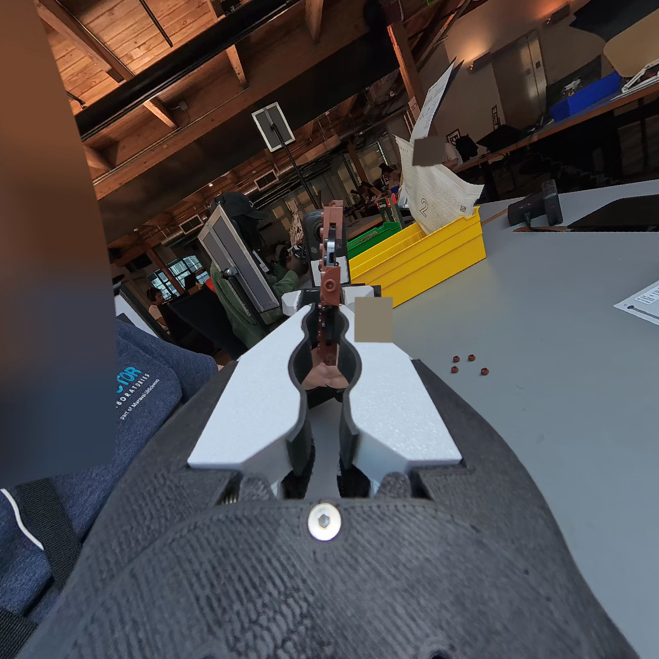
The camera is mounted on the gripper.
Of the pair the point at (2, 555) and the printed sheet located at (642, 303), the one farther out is the printed sheet located at (642, 303).
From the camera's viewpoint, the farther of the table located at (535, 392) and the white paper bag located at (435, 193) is the white paper bag.
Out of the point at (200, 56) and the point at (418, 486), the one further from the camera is the point at (200, 56).
